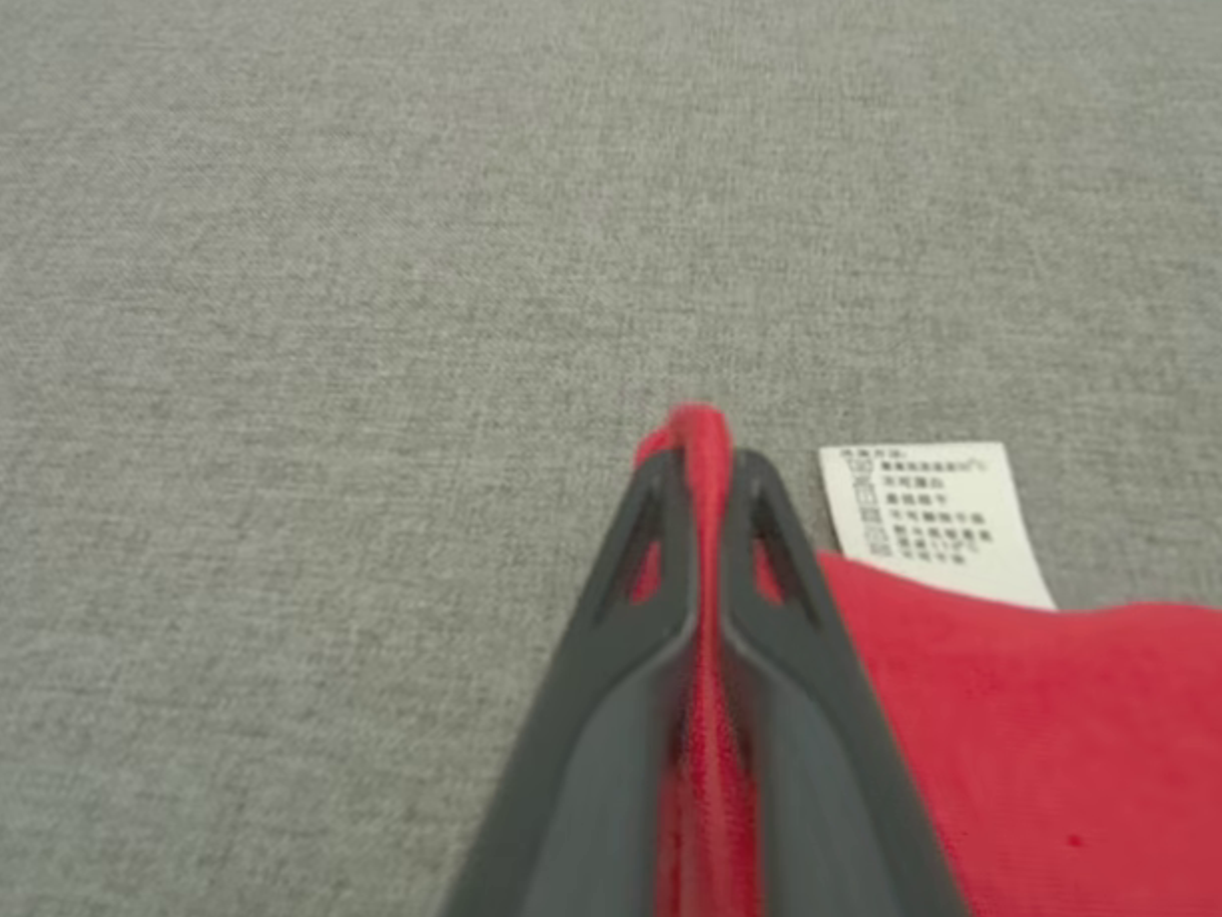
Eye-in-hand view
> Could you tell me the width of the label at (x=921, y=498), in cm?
2.5
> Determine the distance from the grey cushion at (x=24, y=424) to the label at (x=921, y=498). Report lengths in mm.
133
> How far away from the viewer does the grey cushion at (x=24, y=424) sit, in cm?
14.5
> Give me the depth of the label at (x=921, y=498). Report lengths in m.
0.134
